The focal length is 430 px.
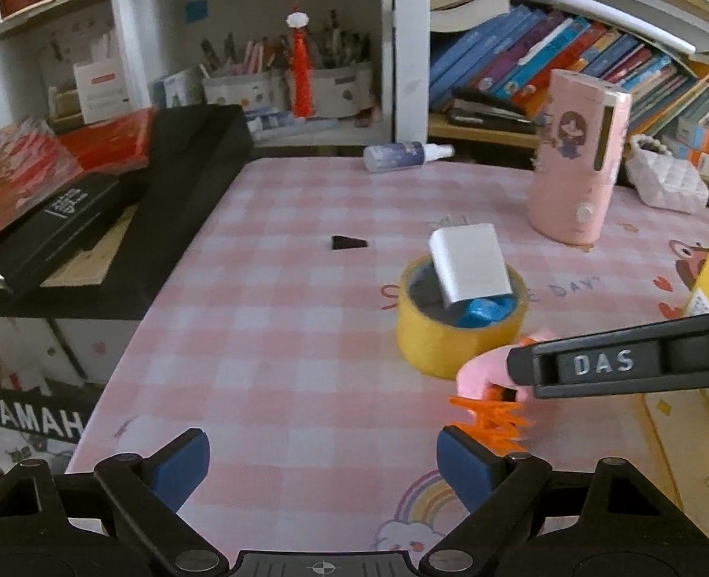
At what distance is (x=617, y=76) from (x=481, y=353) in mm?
567

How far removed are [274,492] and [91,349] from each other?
96.7cm

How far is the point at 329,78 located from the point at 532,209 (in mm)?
404

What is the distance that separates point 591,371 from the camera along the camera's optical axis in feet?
0.461

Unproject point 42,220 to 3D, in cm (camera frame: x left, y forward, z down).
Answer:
(30.3, 34.3, -7.5)

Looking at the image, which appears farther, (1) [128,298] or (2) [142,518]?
(1) [128,298]

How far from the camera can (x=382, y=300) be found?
32.5 centimetres

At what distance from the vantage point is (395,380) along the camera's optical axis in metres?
0.265

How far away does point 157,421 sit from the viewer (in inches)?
9.29

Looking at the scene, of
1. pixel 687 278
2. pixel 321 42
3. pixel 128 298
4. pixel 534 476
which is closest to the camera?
pixel 534 476

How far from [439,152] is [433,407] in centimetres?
37.8

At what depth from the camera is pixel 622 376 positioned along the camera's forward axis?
12.9cm

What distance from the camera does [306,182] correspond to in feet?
1.619

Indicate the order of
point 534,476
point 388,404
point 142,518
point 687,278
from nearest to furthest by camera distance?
point 142,518, point 534,476, point 388,404, point 687,278

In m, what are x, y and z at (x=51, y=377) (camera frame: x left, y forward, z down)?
(0.834, 0.964, 0.228)

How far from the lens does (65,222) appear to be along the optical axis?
33.8 cm

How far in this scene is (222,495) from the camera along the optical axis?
20.1 cm

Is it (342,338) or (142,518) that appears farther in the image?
(342,338)

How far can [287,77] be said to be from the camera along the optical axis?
65.0 centimetres

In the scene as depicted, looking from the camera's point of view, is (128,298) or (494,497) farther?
(128,298)

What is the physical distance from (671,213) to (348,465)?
567 millimetres

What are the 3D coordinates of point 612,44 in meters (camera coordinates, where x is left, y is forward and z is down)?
(-0.394, 0.494, -0.378)

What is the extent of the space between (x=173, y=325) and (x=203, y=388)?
71 mm
